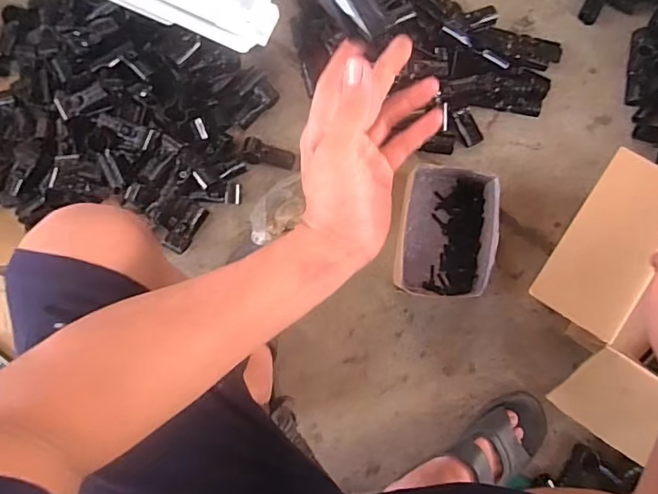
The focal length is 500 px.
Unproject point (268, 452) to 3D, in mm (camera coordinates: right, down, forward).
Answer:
(-56, 197, 487)

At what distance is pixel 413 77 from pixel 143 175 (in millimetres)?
436

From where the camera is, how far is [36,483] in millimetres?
311

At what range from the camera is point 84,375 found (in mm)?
328

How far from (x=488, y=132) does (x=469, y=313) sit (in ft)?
1.01

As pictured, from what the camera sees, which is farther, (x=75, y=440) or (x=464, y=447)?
(x=464, y=447)

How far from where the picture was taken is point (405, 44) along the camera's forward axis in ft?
1.26

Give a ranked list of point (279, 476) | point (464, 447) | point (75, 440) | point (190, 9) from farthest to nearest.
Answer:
point (464, 447), point (190, 9), point (279, 476), point (75, 440)

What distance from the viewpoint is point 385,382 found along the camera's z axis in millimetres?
819

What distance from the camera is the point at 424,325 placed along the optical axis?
814 mm

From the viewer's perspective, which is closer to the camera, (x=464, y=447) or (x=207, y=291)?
(x=207, y=291)

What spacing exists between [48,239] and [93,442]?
0.498ft

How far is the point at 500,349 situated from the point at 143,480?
1.901 feet

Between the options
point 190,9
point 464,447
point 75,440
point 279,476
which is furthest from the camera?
point 464,447

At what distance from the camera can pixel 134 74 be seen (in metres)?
0.79

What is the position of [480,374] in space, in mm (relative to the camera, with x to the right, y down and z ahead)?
(255, 214, 812)

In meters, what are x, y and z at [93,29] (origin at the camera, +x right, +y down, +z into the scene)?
(-0.341, -0.319, 0.764)

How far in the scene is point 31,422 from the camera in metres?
0.31

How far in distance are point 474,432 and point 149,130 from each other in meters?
0.68

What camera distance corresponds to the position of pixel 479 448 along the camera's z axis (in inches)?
29.51

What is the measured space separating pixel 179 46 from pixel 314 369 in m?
0.55

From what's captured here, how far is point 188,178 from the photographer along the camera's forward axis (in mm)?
791

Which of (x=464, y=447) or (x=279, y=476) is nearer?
(x=279, y=476)
